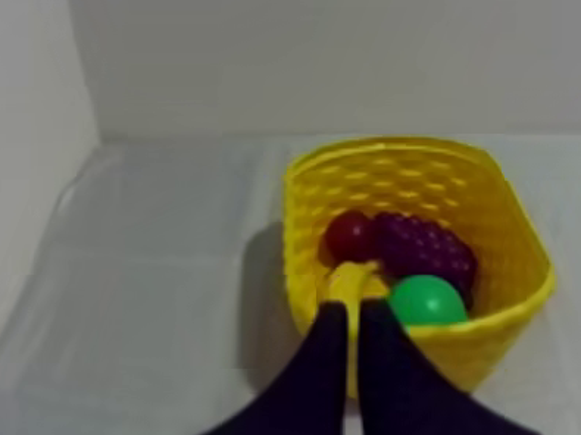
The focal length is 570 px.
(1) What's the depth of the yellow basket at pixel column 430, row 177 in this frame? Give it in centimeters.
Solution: 53.3 cm
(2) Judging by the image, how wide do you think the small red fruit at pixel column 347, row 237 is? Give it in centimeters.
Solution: 4.5 cm
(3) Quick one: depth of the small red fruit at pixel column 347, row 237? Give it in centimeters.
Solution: 51.8 cm
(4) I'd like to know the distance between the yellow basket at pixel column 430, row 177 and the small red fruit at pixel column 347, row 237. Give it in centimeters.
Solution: 9.6 cm
